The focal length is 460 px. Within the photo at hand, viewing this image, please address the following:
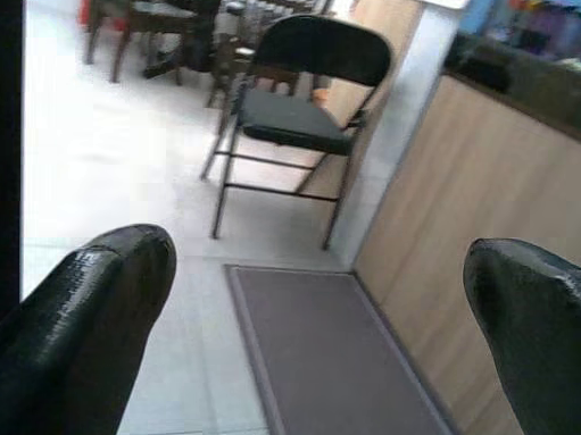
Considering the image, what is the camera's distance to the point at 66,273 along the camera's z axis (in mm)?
71

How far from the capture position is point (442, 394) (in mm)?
1141

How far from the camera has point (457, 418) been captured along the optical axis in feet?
3.57

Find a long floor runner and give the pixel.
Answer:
(345,389)

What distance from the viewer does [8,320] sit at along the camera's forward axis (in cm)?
6.2

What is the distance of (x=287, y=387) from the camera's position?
3.472ft

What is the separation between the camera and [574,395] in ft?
0.23

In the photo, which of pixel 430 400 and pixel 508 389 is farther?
pixel 430 400

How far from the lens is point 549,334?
0.07 metres

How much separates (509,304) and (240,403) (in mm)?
996

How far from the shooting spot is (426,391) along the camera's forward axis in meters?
1.17

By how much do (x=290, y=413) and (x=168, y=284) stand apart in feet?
3.25

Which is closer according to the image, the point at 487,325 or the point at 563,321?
the point at 563,321

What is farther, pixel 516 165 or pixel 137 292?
pixel 516 165

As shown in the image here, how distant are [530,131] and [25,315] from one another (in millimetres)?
1077

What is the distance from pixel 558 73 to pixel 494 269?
1040 mm

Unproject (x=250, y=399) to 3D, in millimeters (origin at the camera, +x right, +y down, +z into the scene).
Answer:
(-87, 398, 1008)

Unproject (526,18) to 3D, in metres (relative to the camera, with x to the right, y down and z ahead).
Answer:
(0.550, -0.463, 1.081)
